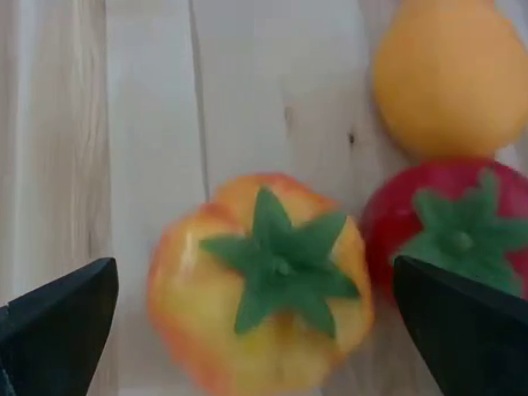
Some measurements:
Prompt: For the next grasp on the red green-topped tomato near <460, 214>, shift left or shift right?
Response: right

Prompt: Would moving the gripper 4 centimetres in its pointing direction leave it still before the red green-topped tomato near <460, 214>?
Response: no

